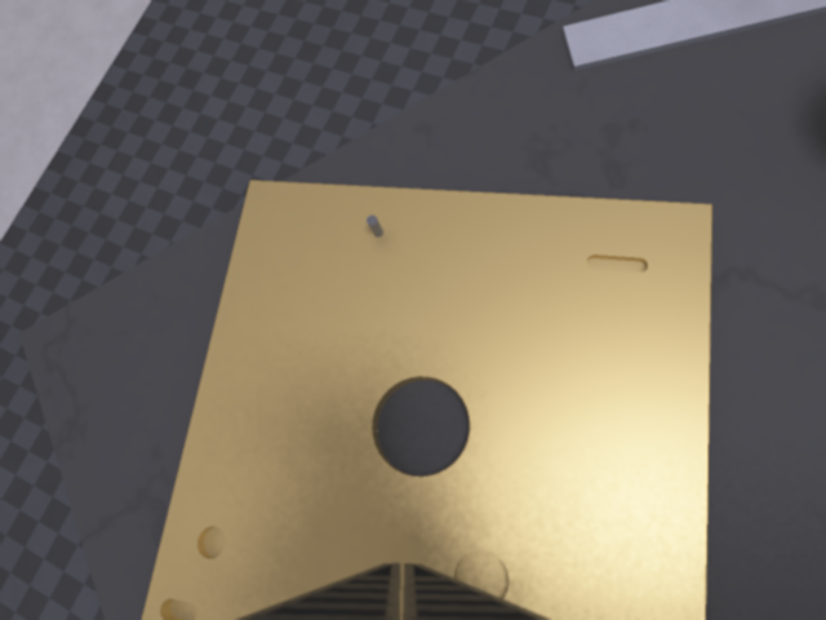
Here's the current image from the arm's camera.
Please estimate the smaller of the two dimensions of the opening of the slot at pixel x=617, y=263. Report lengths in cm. 0.7
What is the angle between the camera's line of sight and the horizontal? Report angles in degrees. 70
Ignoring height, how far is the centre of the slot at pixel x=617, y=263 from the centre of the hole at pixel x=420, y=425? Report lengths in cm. 10.3
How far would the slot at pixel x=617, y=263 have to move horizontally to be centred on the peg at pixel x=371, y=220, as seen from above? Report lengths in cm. 10.2
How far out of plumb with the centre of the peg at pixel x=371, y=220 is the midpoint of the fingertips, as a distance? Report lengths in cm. 13.6
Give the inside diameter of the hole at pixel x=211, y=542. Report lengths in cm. 1.2
